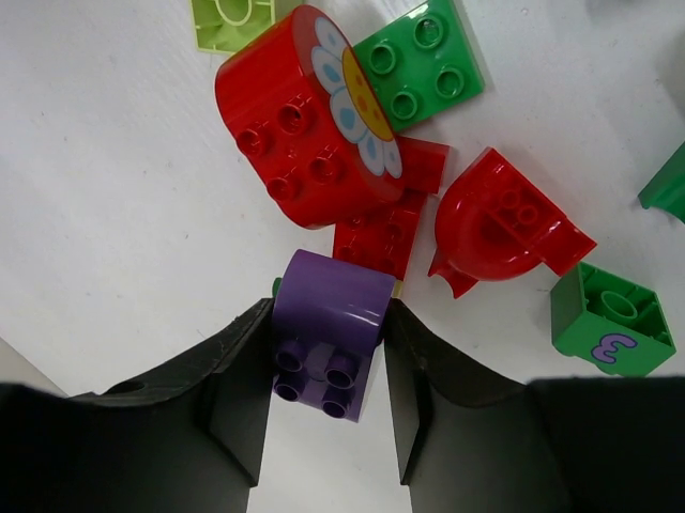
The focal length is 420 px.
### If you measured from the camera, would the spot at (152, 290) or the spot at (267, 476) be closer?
The closer one is the spot at (152, 290).

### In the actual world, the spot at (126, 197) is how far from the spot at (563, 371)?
Roughly 24.2 cm in a straight line.

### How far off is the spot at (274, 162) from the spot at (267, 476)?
They're about 34.4 cm apart.

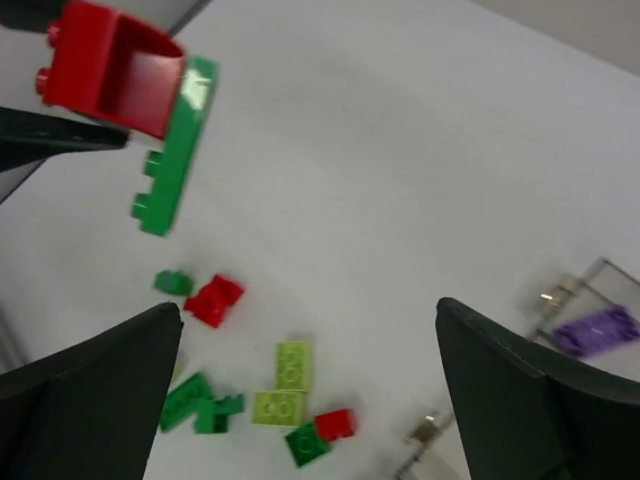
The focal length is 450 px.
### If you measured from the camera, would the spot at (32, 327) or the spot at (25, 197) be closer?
The closer one is the spot at (32, 327).

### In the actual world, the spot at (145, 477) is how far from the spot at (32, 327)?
Roughly 25.5 cm in a straight line.

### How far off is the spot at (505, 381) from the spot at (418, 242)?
They're about 37.4 cm apart.

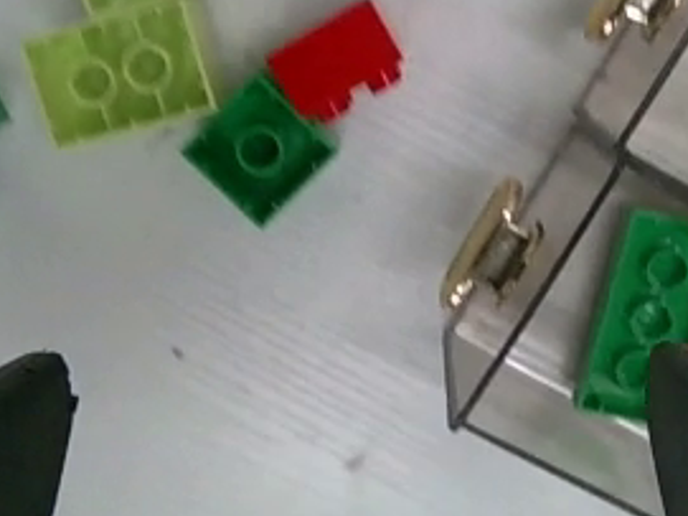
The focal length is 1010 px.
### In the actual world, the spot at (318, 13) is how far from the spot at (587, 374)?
Roughly 13.1 cm in a straight line.

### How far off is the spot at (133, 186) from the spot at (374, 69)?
They're about 8.8 cm apart.

